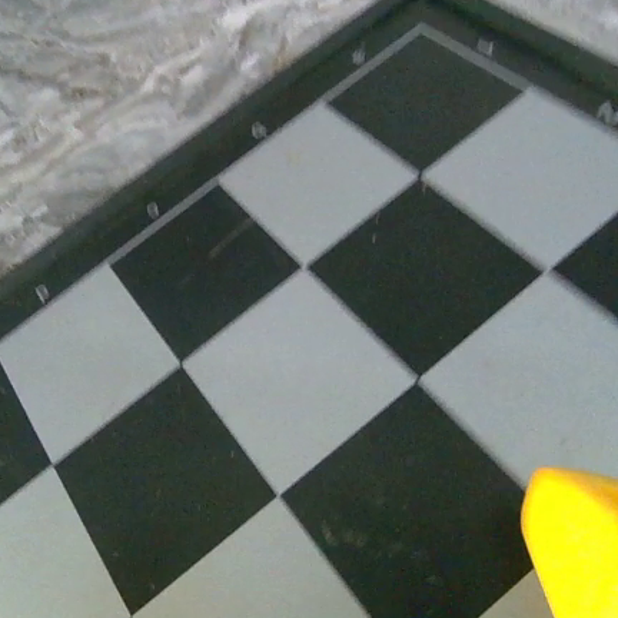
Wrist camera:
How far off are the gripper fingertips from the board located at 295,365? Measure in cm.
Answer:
About 5 cm.
